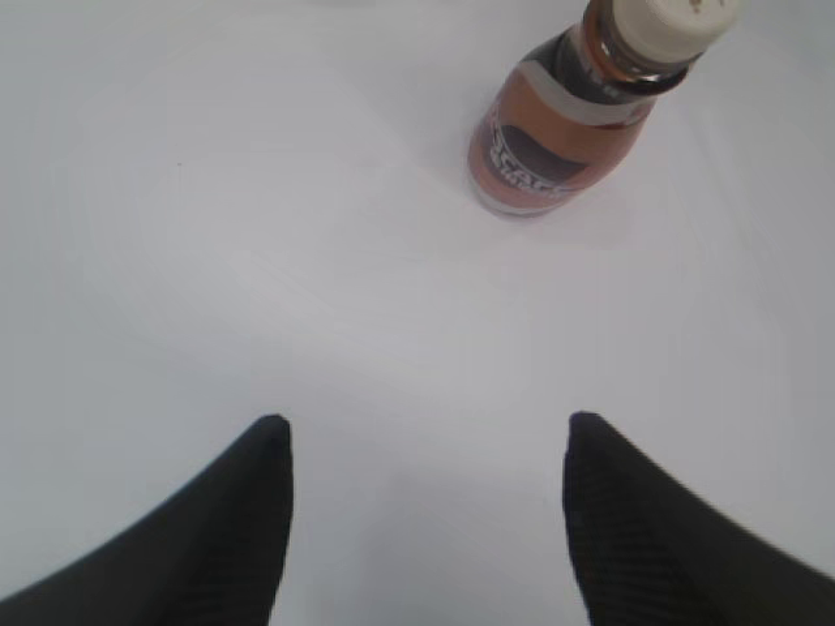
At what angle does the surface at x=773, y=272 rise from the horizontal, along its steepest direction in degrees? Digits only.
0
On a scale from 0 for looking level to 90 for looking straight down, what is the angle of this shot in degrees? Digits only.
81
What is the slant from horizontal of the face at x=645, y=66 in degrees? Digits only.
85
